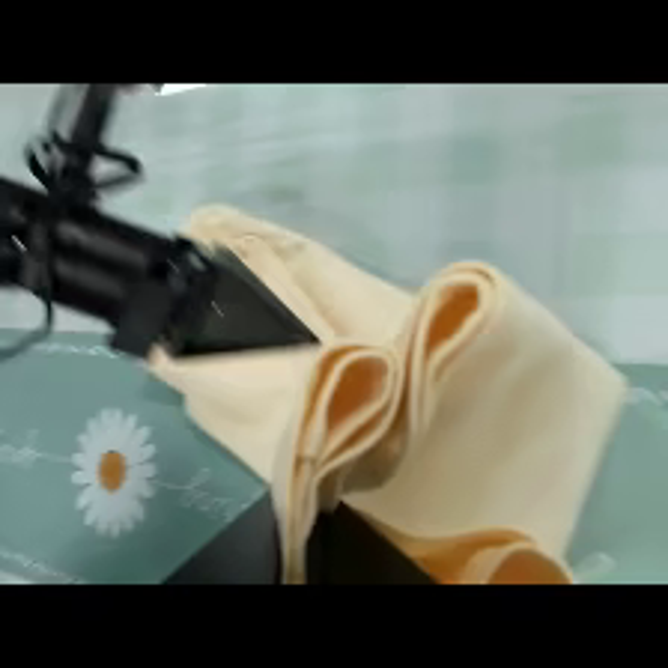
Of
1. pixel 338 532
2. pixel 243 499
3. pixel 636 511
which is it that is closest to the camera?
pixel 338 532

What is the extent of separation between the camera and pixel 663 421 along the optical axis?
0.386 metres

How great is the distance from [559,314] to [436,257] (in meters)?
0.094

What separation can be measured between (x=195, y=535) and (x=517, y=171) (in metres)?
0.375

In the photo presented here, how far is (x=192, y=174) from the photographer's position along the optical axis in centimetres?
63.3

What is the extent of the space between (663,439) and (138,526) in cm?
42.9

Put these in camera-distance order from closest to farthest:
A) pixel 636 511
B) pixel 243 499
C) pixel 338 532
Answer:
pixel 338 532
pixel 636 511
pixel 243 499

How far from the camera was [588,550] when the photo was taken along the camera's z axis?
39.9 cm

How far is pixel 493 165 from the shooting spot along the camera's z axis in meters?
0.461

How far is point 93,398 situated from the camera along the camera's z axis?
0.677m

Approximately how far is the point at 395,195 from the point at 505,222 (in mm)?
88

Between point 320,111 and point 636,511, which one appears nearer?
point 636,511

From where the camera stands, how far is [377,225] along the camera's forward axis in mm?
509

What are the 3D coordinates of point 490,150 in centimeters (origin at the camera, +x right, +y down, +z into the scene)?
(13.6, -14.9, 46.3)

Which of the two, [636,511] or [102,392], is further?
[102,392]

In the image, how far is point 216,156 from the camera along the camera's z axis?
61.9cm

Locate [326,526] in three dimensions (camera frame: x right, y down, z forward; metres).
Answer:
(0.009, 0.036, 0.160)

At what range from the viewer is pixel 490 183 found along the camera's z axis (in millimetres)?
461

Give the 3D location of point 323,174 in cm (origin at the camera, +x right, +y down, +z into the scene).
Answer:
(2.7, -15.7, 54.4)

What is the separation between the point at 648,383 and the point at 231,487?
1.037 feet

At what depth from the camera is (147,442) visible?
623 millimetres

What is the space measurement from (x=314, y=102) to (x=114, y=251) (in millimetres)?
271

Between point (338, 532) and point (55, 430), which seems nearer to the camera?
point (338, 532)
